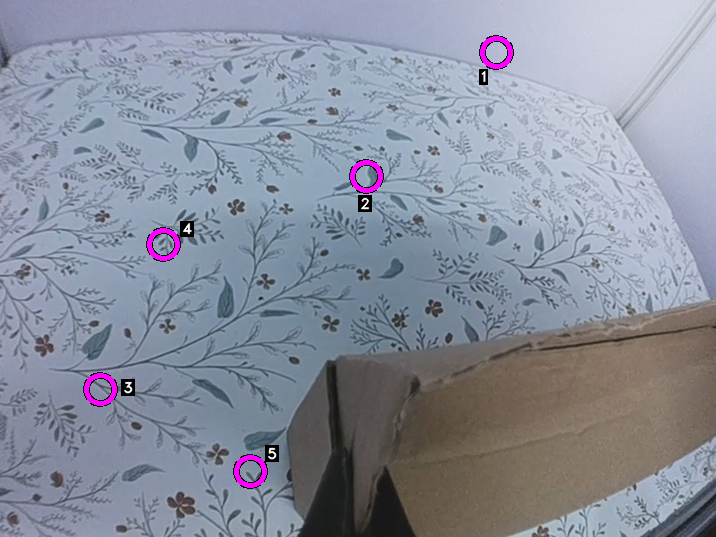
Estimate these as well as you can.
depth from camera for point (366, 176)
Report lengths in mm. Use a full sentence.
The camera sees point (366, 176) at a depth of 391 millimetres.
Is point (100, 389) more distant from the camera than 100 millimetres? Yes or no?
yes
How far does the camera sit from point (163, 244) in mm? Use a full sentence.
The distance from the camera to point (163, 244) is 304 millimetres.
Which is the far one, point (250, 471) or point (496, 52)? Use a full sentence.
Comparing how far point (250, 471) and point (496, 52) are from the camera, the farther is point (496, 52).
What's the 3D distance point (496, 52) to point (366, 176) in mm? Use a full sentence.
Measured point to point, point (496, 52) and point (366, 176) are 388 millimetres apart.
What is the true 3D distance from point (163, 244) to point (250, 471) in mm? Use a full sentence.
The direct distance between point (163, 244) and point (250, 471) works out to 196 millimetres.
